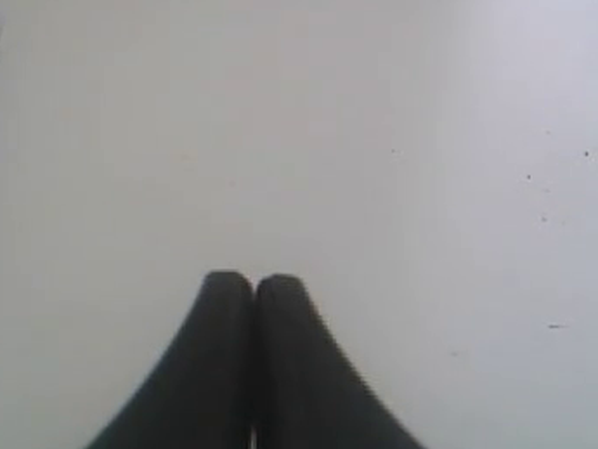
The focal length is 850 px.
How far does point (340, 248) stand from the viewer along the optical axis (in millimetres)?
356

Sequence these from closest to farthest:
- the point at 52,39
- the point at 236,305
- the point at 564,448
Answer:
the point at 236,305
the point at 564,448
the point at 52,39

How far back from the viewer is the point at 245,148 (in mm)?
401

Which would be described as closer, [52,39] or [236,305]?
[236,305]

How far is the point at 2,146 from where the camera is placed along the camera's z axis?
1.287ft

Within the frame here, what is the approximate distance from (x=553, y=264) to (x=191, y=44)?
22.8 cm

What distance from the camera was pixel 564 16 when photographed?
51.2 cm

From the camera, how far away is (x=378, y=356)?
0.317m

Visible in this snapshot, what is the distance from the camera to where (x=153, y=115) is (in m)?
0.417

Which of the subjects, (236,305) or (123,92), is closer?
(236,305)

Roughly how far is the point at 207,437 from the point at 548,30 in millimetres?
466

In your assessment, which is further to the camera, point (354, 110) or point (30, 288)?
point (354, 110)

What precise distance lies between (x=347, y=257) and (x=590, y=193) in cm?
11.9

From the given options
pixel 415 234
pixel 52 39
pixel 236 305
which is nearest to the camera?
pixel 236 305

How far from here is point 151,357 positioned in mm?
311

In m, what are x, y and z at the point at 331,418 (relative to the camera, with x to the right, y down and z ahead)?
(0.003, 0.018, 0.084)

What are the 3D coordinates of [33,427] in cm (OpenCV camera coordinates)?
(-8.7, 6.6, 28.8)

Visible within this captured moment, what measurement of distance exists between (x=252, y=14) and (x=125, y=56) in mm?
85

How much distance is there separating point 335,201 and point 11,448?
16.5cm

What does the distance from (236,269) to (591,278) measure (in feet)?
0.460

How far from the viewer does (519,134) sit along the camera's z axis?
42.1 centimetres

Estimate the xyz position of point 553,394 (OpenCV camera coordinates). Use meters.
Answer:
(0.087, 0.057, 0.311)

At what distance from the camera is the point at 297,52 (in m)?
0.467
